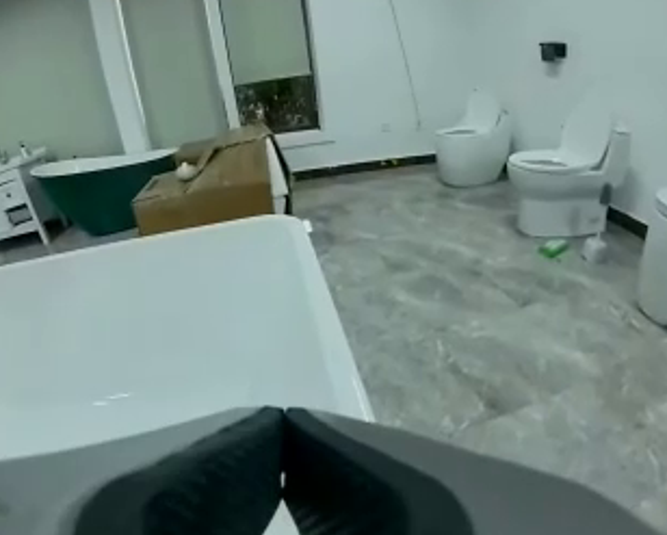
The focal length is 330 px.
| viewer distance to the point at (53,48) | 1.95m |
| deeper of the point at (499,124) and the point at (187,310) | The point at (499,124) |
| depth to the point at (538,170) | 1.59m |
